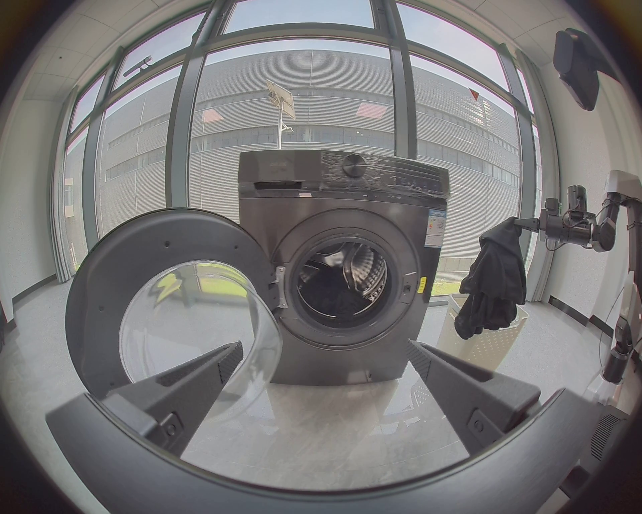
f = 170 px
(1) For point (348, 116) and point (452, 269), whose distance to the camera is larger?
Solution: point (452, 269)
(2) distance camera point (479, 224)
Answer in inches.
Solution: 42.3
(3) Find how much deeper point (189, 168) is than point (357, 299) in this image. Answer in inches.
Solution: 12.5
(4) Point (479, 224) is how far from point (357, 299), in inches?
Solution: 50.9
